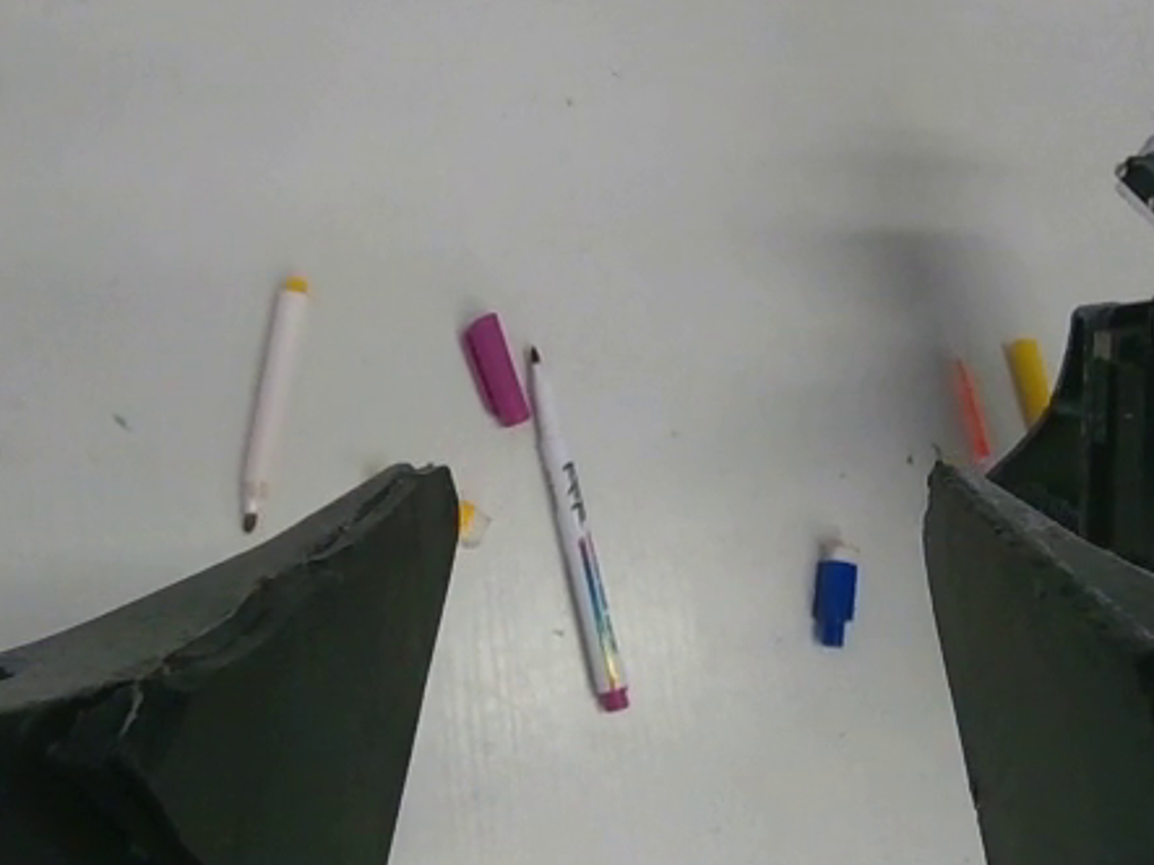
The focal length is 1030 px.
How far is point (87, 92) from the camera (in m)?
0.349
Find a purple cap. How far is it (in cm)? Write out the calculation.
Location: (491, 368)
Endpoints: (475, 318), (513, 426)
Span in pixels = √((513 - 475)² + (426 - 318)²) = 114 px
True span ≈ 4.2 cm
Distance from the camera = focal length · true span / span in pixels = 1030 · 4.2 / 114 = 37.9 cm
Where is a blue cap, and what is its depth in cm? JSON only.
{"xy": [837, 592], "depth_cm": 40.2}
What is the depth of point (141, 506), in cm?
32.3
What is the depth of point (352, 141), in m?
0.382
